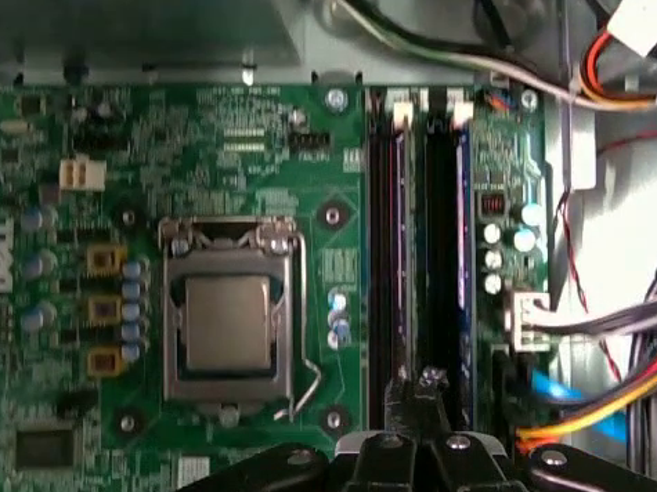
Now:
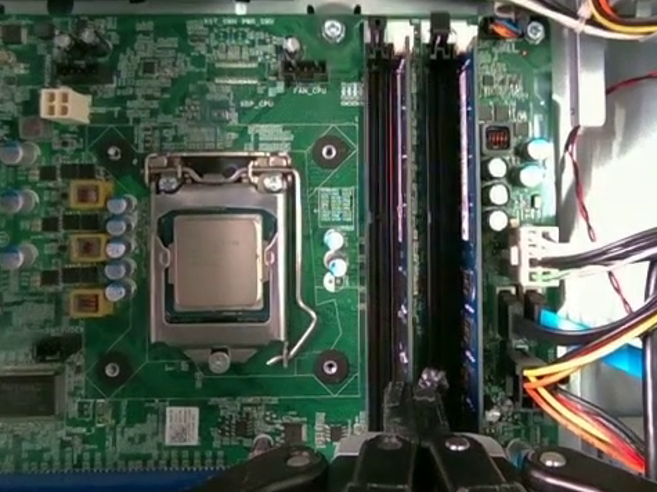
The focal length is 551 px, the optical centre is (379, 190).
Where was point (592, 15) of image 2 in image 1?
[582, 91]
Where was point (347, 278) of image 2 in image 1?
[350, 336]
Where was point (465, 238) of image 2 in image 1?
[461, 304]
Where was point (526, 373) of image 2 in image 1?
[519, 433]
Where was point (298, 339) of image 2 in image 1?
[303, 394]
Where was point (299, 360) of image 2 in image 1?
[304, 414]
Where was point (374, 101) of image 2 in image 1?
[375, 168]
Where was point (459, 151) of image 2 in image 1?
[456, 219]
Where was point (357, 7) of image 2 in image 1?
[359, 74]
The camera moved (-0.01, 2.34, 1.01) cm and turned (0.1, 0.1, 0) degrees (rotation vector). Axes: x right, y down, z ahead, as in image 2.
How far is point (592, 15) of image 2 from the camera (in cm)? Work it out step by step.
Same point in image 1: (582, 91)
Lens distortion: small
Without the rotation = (582, 91) rotated by (-0.1, -0.1, 0) degrees = (581, 92)
Shift in y = 92 - 15 = 77 px
Pixels from centre = 92 - 190 = -98 px
Depth = (focal length × move down - pixels from centre × move ahead) / shift = (551 × 2.34 - (-98) × 1.01) / 77 = (1289.34 - (-98.98)) / 77 = 1388.32 / 77 = 18.0 cm
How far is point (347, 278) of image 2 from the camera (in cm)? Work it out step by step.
Same point in image 1: (350, 336)
Lens distortion: small
Without the rotation = (350, 336) rotated by (-0.1, -0.1, 0) degrees = (349, 337)
Shift in y = 337 - 278 = 59 px
Pixels from centre = 337 - 190 = 147 px
Depth = (focal length × move down - pixels from centre × move ahead) / shift = (551 × 2.34 - 147 × 1.01) / 59 = (1289.34 - 148.47) / 59 = 1140.87 / 59 = 19.3 cm
